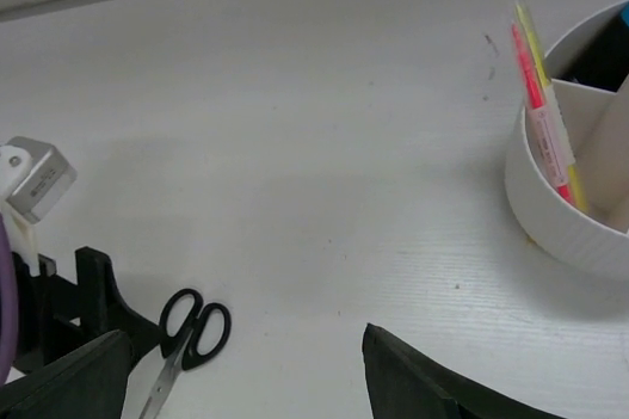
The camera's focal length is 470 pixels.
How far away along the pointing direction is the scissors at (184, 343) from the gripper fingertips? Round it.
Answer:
13cm
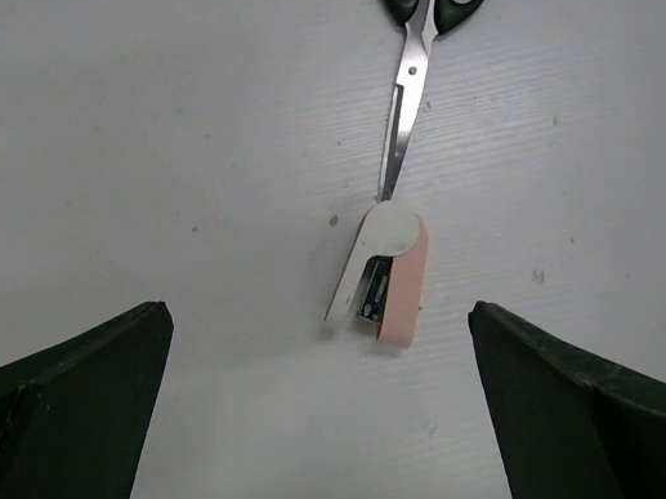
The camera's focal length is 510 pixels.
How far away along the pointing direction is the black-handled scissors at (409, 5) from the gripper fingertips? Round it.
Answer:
18cm
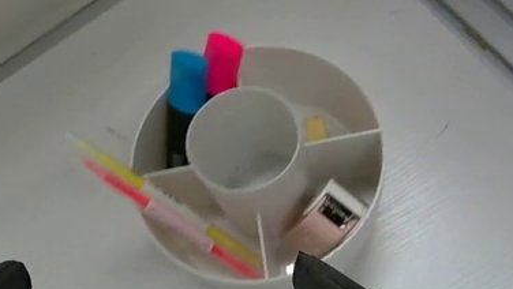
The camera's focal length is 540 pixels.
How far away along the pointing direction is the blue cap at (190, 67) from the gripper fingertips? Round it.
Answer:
18cm
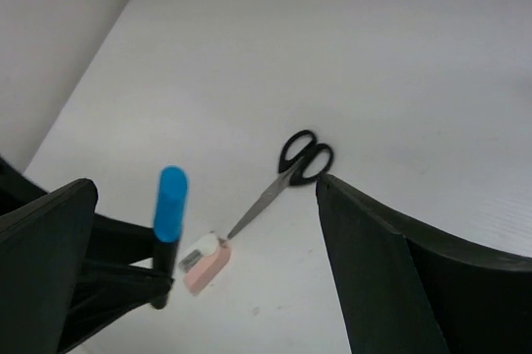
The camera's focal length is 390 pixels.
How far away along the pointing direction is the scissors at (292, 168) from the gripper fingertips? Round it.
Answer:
17cm
